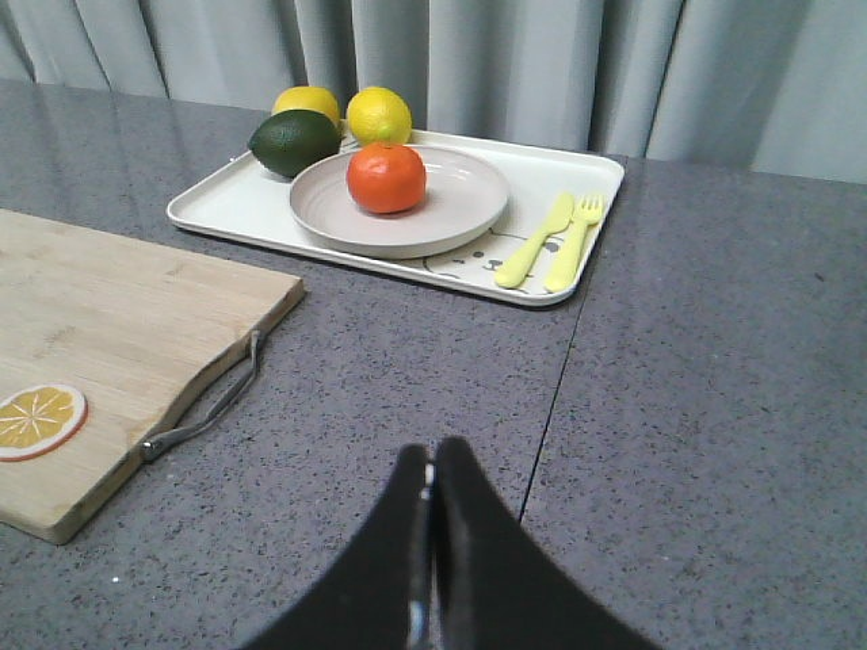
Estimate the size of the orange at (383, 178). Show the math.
Physical size ≈ 6.9 cm
Edges: (347, 178), (426, 178)
Apparent size = 426 - 347 = 79 px
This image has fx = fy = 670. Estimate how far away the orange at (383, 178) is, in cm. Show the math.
Depth = focal length × physical size / apparent size = 670 × 6.9 / 79 = 58.5 cm
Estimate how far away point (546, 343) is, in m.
0.47
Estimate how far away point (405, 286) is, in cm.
52.6
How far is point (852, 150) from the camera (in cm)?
65.4
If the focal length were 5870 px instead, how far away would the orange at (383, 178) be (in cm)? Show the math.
Depth = focal length × physical size / apparent size = 5870 × 6.9 / 79 = 512.7 cm
